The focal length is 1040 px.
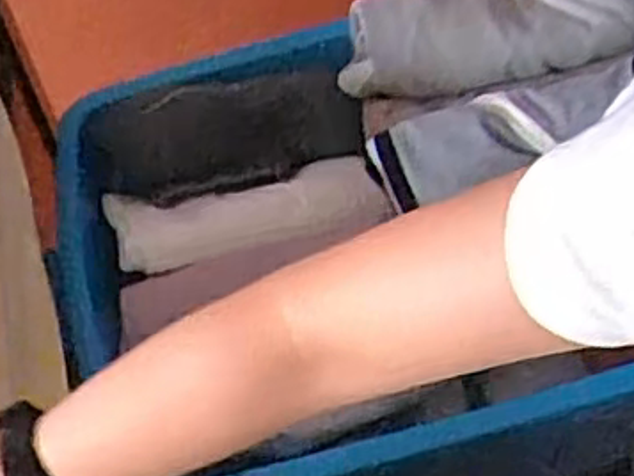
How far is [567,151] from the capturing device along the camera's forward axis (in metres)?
0.359

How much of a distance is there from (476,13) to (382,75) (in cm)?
9.6

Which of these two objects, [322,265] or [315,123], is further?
[315,123]

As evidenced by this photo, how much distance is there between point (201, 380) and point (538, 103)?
455 millimetres

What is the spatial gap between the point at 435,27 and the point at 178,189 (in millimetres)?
263

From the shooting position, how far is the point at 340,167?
942mm

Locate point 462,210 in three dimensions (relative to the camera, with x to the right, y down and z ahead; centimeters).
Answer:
(5.8, -1.1, 41.7)

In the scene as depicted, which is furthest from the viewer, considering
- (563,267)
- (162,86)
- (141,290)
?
(162,86)

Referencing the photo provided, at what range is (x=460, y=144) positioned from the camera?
2.694 feet

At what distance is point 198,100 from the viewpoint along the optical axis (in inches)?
37.53

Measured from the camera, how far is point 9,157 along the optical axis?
0.812 m

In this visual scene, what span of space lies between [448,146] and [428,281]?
421mm

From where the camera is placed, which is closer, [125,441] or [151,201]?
[125,441]

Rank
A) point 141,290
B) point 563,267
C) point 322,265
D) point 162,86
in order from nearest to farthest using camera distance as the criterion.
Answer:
1. point 563,267
2. point 322,265
3. point 141,290
4. point 162,86

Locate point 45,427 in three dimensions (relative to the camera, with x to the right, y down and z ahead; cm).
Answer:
(-12.9, 9.0, 48.4)

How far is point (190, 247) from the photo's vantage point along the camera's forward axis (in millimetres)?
875

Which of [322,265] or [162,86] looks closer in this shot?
[322,265]

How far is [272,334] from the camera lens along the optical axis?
0.453 metres

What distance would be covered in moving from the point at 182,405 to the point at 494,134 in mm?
436

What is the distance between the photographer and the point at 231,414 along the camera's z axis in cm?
46.3

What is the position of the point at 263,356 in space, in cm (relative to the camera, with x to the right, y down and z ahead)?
(-2.3, 5.2, 45.4)

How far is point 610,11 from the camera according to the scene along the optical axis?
2.924ft

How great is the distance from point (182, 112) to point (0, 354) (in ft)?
1.094
